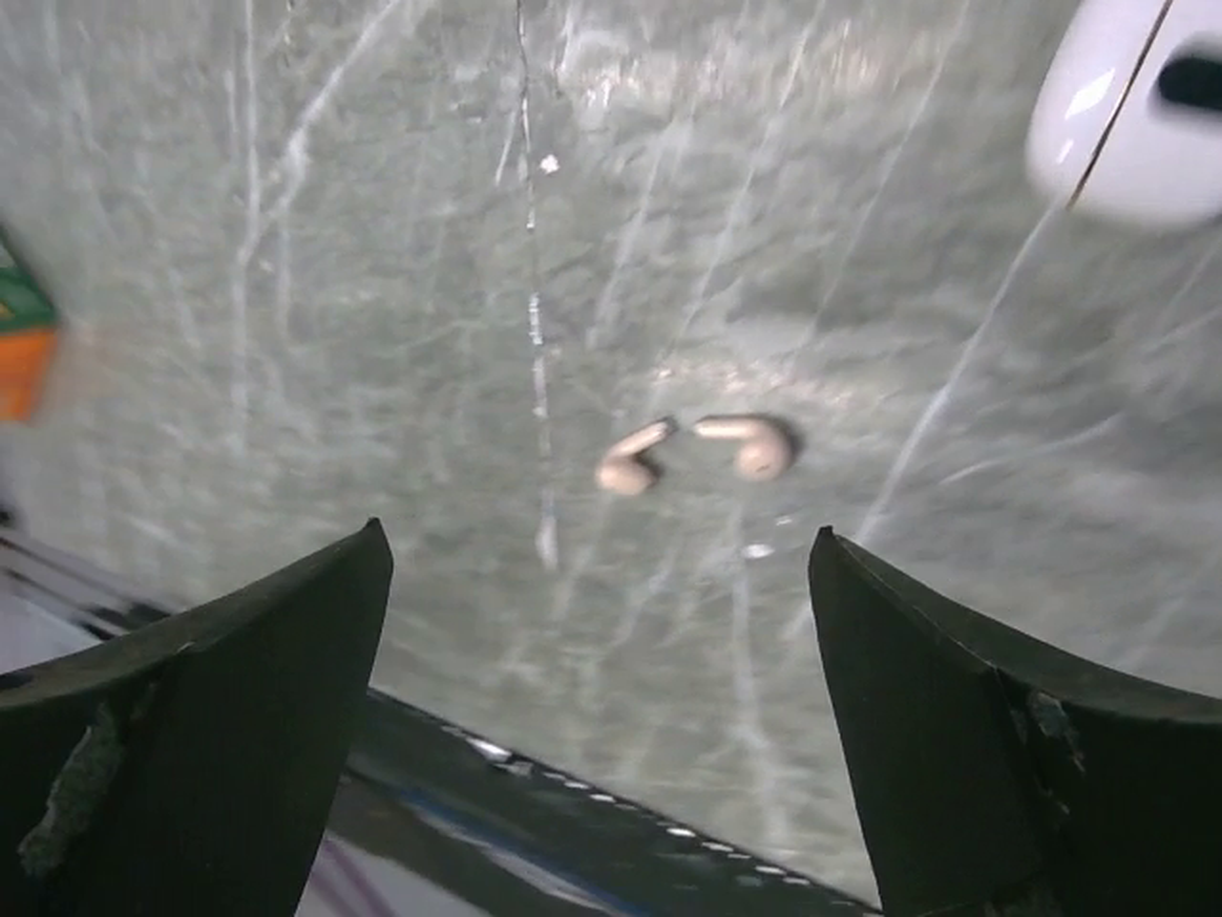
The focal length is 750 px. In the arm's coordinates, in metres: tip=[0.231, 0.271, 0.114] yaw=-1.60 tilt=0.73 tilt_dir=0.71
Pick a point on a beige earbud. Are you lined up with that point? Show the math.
Beige earbud: pixel (766, 457)
Spot straight below the gripper: (783, 415)
Offset right in the image ~ -0.004 m
Offset up in the image ~ -0.014 m
Image right, in the arm's axes = (cos(yaw), sin(yaw)) = (cos(-1.60), sin(-1.60)) = (-0.029, -1.000)
Image up, in the arm's axes = (-sin(yaw), cos(yaw)) = (1.000, -0.029)
Move = offset right * image right + offset up * image up = -0.004 * (-0.029, -1.000) + (-0.014) * (1.000, -0.029) = (-0.014, 0.004) m
Target = tip + move = (0.231, 0.271) + (-0.014, 0.004) = (0.217, 0.275) m
Length of the move = sqrt((-0.014)**2 + 0.004**2) = 0.015 m
Lined up (within 0.02 m)? 0.015 < 0.02, so yes
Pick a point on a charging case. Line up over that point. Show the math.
Charging case: pixel (1127, 123)
Spot straight below the gripper: (783, 415)
Offset right in the image ~ 0.075 m
Offset up in the image ~ 0.079 m
Image right, in the arm's axes = (cos(yaw), sin(yaw)) = (cos(-1.60), sin(-1.60)) = (-0.029, -1.000)
Image up, in the arm's axes = (-sin(yaw), cos(yaw)) = (1.000, -0.029)
Move = offset right * image right + offset up * image up = 0.075 * (-0.029, -1.000) + 0.079 * (1.000, -0.029) = (0.077, -0.077) m
Target = tip + move = (0.231, 0.271) + (0.077, -0.077) = (0.308, 0.194) m
Length of the move = sqrt(0.077**2 + (-0.077)**2) = 0.109 m
Lined up already (within 0.02 m)? 0.109 >= 0.02, so no
